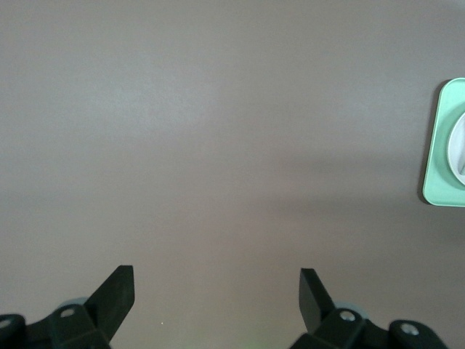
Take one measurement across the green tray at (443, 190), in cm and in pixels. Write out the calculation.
True size: about 25.0 cm
Opposite edges: (443, 86), (443, 205)
Size in pixels = 205 - 86 = 119 px
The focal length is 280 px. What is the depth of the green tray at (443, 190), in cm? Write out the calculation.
Distance from the camera = focal length * true size / size in pixels = 280 * 25.0 / 119 = 58.8 cm
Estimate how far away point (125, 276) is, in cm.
14.0
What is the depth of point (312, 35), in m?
0.564
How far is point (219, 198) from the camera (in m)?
0.621
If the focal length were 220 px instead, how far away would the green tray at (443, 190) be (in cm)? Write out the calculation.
Distance from the camera = focal length * true size / size in pixels = 220 * 25.0 / 119 = 46.2 cm
